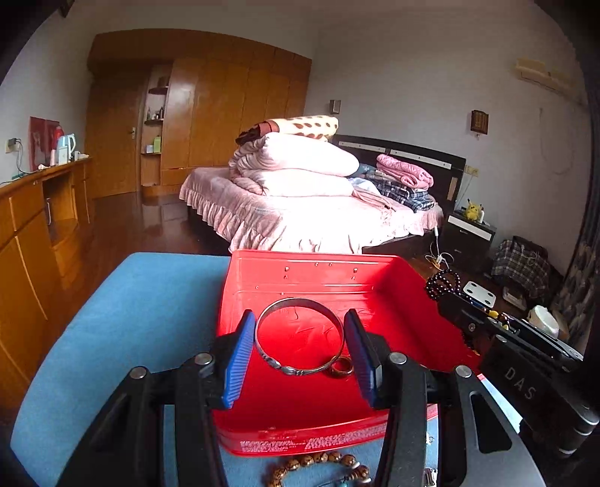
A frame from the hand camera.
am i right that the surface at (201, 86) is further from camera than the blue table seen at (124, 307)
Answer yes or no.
yes

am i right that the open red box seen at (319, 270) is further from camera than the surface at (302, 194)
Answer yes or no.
no

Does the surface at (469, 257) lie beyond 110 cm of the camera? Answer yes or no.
yes

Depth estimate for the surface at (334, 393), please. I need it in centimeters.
roughly 18.8 cm

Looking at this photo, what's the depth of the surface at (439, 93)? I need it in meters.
roughly 1.720 m

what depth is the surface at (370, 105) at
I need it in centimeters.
roughly 246.5 cm

